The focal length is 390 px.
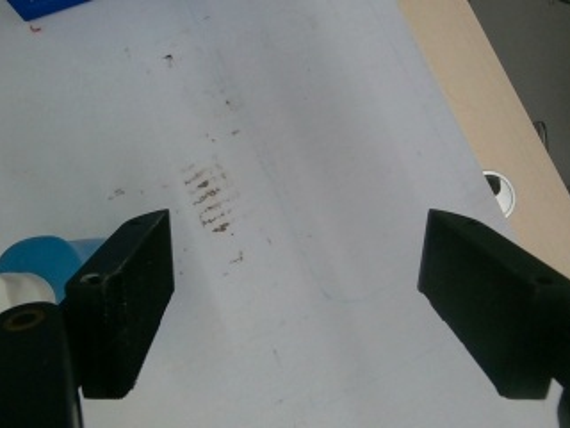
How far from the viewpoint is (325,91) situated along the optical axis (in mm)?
394

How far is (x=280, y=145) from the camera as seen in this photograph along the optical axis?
382 millimetres

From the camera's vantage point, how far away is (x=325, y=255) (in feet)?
1.225

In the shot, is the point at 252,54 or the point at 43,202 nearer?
the point at 43,202

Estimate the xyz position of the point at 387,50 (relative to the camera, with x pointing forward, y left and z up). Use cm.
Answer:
(40.9, -10.6, 17.0)

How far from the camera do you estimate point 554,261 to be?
429mm

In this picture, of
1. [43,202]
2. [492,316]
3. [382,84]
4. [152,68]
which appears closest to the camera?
[492,316]

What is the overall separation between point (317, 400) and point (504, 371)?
31.2cm

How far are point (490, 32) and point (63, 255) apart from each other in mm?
1342

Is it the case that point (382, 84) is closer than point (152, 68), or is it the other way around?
point (152, 68)

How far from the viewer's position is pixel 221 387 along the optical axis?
0.347 m

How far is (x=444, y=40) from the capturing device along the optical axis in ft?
1.436

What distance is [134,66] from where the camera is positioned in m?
0.374

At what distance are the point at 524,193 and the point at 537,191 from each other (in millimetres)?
15

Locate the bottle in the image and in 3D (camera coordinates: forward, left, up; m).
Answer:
[36,259], at (0.192, 0.129, -0.023)

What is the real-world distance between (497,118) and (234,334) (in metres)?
0.361

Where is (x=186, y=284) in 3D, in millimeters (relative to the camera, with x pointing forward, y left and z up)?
(354, 92, -65)

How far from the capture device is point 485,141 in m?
0.431
